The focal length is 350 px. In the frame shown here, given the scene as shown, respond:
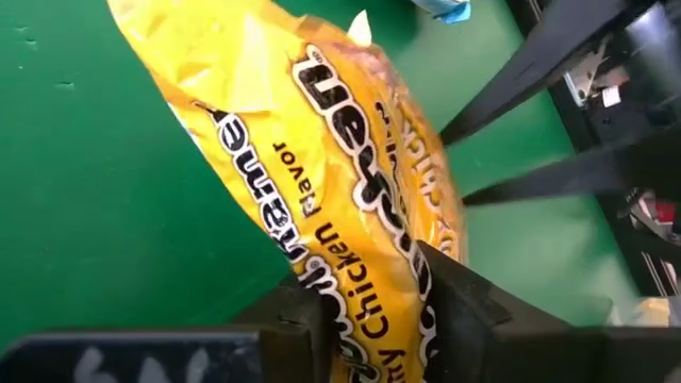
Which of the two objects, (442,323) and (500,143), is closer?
(442,323)

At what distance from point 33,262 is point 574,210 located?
381mm

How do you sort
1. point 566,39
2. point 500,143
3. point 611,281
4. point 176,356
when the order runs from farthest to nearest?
point 611,281 > point 500,143 > point 566,39 > point 176,356

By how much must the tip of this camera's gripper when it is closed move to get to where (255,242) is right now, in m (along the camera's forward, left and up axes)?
(0.017, 0.042, 0.002)

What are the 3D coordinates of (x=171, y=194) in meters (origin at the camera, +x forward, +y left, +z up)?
(0.112, 0.056, 0.000)

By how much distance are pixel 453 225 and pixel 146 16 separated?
10.6cm

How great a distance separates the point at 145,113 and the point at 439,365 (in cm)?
11.4

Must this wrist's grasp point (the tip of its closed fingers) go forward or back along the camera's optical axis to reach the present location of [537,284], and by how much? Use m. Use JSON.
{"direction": "forward", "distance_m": 0.143}

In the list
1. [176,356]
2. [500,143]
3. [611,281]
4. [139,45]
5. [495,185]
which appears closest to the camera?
[176,356]

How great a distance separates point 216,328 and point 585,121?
0.411m

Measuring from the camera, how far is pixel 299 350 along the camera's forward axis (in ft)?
0.171

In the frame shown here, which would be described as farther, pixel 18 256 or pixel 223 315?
pixel 223 315

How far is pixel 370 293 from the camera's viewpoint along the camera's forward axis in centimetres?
7.3

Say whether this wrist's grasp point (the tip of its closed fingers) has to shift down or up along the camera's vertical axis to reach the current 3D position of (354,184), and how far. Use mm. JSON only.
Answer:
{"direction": "up", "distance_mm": 21}

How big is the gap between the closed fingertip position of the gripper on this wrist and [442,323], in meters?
0.037

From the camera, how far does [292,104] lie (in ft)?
0.230

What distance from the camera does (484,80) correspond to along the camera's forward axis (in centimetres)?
26.0

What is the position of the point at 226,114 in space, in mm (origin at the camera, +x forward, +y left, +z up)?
(71, 24, 17)

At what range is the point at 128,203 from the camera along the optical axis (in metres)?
0.104

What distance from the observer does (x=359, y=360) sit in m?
0.078

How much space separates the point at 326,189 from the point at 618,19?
0.110 m

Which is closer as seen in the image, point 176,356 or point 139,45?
point 176,356

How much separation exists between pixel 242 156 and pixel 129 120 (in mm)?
61

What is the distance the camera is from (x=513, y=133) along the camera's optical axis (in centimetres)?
27.5

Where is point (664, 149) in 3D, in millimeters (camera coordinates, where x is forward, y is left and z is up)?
(102, -96, 14)

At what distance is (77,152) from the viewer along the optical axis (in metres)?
0.099

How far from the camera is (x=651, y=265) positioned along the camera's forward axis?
15.08 inches
